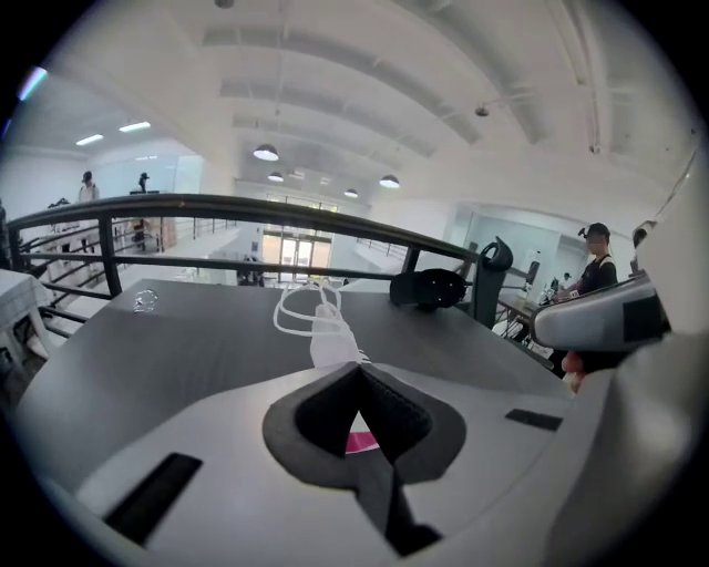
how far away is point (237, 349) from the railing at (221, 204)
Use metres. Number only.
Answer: 0.47
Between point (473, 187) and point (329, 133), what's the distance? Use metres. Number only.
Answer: 4.13
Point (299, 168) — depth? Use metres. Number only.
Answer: 5.23
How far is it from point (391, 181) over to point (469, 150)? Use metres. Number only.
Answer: 2.24
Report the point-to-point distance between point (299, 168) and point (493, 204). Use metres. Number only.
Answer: 6.06
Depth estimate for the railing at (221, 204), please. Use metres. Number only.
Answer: 0.43
